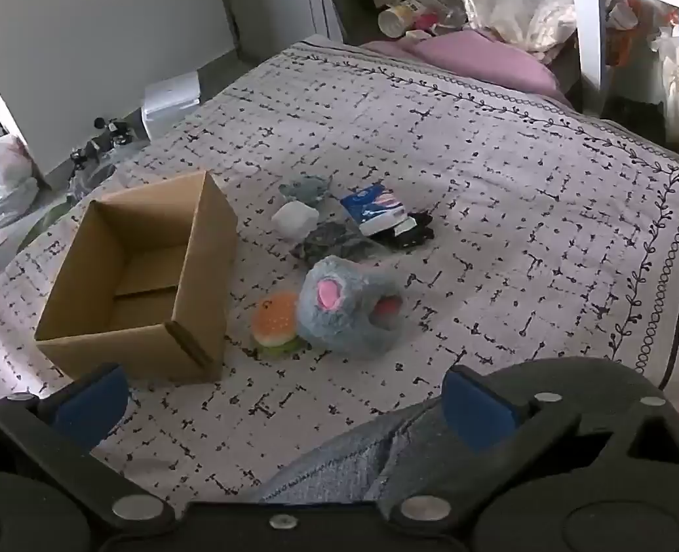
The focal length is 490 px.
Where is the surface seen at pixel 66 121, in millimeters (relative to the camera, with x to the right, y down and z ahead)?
(-891, -507, 1375)

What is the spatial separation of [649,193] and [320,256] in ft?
1.333

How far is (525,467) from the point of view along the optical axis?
6.6cm

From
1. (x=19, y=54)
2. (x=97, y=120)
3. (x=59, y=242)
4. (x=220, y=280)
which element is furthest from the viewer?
(x=97, y=120)

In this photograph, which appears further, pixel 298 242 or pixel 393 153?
pixel 393 153

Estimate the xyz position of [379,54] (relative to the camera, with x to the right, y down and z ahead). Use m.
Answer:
(0.076, -0.382, 0.791)

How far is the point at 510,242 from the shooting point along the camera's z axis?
1.559 ft

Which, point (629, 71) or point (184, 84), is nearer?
point (629, 71)

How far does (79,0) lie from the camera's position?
3.918 feet

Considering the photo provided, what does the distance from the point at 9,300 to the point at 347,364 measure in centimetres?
44.6

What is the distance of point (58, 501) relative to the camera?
51 millimetres

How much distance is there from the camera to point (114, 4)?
1296 millimetres

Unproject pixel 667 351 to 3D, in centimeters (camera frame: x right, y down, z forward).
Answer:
(30.6, 7.3, 37.6)

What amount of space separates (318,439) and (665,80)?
891 millimetres

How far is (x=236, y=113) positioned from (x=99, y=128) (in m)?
1.026

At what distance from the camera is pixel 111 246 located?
52.5 cm

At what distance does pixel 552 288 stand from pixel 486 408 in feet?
1.268

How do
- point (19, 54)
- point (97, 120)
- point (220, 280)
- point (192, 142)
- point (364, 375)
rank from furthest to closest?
point (97, 120), point (19, 54), point (192, 142), point (220, 280), point (364, 375)

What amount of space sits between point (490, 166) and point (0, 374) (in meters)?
0.630

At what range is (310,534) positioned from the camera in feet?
0.174

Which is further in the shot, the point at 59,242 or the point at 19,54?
the point at 19,54

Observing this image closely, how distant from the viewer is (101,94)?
1.429 m

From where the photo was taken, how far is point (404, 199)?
1.809 feet
